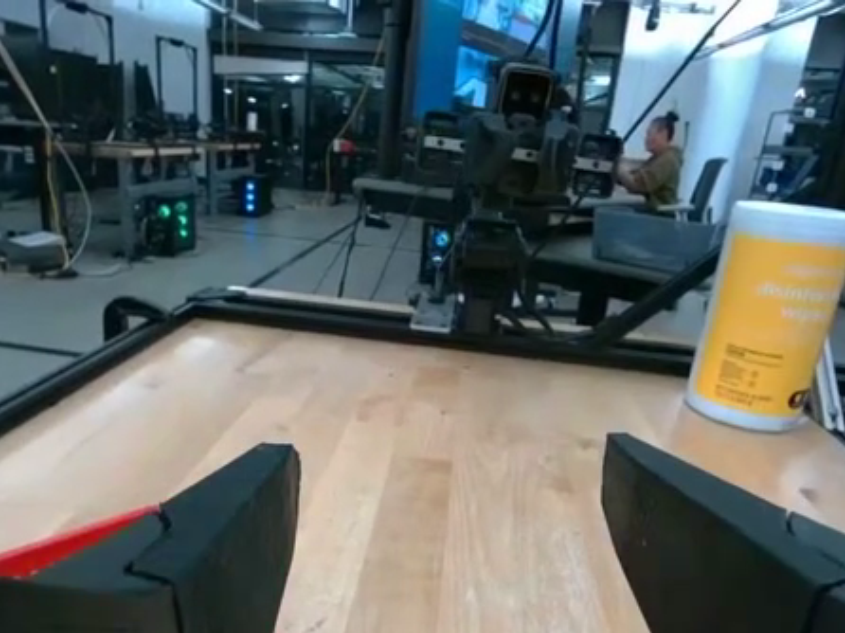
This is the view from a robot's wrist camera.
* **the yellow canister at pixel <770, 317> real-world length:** 8.3in
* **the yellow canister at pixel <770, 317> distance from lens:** 22.1in
